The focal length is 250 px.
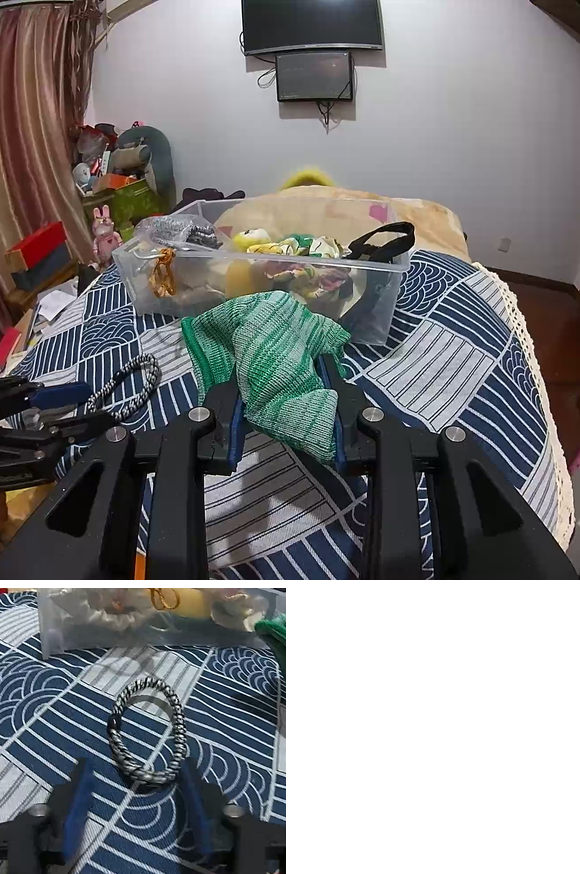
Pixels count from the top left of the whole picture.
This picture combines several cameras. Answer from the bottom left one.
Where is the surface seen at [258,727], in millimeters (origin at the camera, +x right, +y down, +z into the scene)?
(82, -1, 162)

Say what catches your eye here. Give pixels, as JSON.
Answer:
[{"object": "clear plastic bin", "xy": [53, 636]}]

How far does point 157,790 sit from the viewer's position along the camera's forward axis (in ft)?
0.409

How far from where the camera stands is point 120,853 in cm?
10.0

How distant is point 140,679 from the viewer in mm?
175

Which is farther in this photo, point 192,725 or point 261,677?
point 261,677

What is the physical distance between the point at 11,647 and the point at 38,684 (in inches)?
2.38

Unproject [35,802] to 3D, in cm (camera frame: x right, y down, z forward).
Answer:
(-5.3, 3.6, 11.0)

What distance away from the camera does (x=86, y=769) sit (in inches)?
4.37

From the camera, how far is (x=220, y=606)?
18.7 cm

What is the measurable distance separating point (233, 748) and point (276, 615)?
0.165 metres

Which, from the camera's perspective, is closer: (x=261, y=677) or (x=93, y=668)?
(x=93, y=668)

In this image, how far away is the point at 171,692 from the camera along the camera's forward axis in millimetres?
168

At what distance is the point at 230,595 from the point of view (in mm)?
179

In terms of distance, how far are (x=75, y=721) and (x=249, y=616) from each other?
0.188 meters

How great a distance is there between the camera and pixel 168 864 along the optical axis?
9.9 centimetres

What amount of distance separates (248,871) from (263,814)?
0.072m
